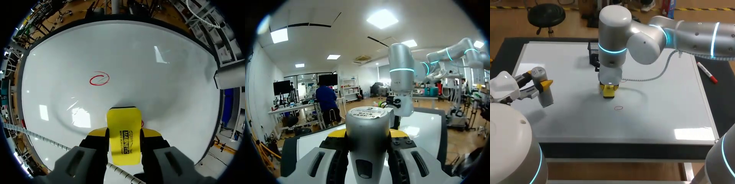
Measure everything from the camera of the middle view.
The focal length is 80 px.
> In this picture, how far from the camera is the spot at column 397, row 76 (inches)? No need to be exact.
11 inches.
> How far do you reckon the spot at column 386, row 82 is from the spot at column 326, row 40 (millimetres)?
4710 millimetres.
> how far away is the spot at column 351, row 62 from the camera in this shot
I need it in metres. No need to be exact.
4.81 metres.
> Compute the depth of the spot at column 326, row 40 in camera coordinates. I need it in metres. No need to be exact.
1.94 metres.
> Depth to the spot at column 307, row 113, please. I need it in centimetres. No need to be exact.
258 centimetres.
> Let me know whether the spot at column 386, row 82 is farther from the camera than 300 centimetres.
Yep.
